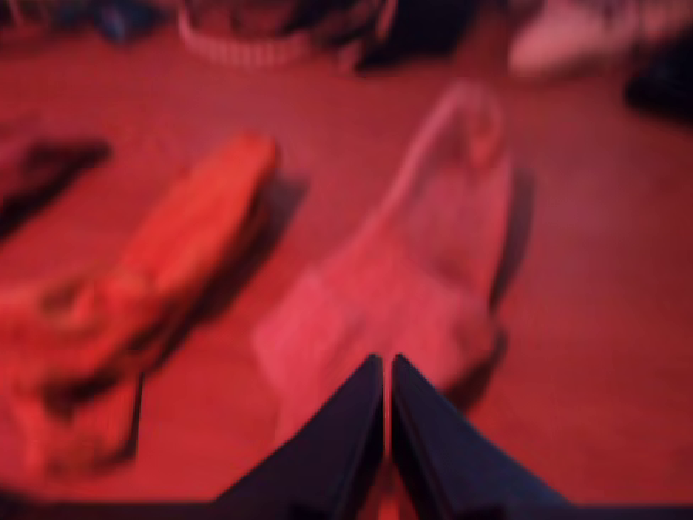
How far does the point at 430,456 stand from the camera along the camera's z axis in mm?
90

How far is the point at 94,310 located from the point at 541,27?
15.44 inches

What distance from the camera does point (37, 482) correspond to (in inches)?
13.31

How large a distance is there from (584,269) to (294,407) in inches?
7.53

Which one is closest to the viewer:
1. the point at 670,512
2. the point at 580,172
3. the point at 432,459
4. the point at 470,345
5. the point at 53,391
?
the point at 670,512

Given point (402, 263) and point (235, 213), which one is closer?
point (402, 263)

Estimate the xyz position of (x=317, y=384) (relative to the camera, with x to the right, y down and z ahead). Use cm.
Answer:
(-1.3, 5.6, 29.3)

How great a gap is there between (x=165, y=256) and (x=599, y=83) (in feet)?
1.184

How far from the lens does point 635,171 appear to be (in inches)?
16.89

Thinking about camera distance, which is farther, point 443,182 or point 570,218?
point 570,218

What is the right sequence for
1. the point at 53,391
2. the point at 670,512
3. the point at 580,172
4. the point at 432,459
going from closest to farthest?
the point at 670,512 → the point at 432,459 → the point at 53,391 → the point at 580,172

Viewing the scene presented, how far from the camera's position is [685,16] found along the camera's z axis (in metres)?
0.511

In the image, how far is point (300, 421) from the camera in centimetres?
31.2

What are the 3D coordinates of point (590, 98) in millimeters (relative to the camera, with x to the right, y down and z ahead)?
(190, -126, 492)

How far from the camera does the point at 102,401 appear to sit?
36.5cm

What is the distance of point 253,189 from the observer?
39.8 cm

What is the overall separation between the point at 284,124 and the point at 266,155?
13.0 cm

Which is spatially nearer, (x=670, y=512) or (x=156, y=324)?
(x=670, y=512)

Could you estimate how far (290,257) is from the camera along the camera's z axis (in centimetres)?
42.1

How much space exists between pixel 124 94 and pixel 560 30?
38.7 cm

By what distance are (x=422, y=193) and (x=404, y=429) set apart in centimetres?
24.6

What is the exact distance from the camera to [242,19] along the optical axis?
669mm

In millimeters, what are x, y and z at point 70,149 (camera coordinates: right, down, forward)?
(-213, -85, 508)
